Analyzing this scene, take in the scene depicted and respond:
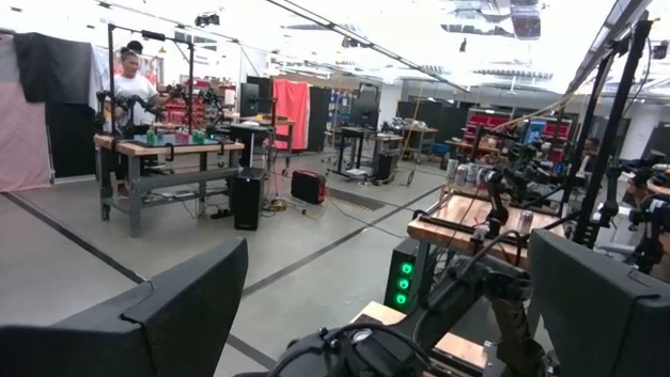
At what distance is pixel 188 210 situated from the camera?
407.0 centimetres

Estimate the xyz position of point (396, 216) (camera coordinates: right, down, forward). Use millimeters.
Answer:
(846, 380, 4728)

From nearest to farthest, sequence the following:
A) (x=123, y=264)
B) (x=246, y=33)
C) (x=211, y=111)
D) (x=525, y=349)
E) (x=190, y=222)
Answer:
(x=525, y=349)
(x=123, y=264)
(x=190, y=222)
(x=211, y=111)
(x=246, y=33)

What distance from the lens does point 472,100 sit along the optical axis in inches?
218.08

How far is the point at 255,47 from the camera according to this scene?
19.096ft

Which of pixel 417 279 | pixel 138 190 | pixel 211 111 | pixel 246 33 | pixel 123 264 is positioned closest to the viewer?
pixel 417 279

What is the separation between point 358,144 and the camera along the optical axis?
614.0cm

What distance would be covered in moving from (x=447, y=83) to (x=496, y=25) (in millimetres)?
1044

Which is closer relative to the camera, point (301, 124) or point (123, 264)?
point (123, 264)

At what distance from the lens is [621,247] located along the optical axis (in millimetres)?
2040

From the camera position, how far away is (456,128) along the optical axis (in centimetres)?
574.6

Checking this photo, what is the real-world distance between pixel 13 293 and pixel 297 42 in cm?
499.8

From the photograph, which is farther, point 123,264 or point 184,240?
point 184,240

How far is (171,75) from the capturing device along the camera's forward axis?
15.359 feet

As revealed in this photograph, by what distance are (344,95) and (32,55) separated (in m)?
4.123

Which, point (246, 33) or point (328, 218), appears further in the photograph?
point (246, 33)

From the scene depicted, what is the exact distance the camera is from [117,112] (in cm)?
355.9

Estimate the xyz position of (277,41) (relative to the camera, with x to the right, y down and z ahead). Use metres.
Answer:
(-0.975, -2.491, 5.860)

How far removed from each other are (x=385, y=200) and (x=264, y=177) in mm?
2112

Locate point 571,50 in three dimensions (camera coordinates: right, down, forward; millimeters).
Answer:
(3329, -1944, 4834)

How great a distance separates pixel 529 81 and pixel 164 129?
4.989 m

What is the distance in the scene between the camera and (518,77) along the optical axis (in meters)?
5.147

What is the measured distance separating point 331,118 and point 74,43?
369.8 centimetres
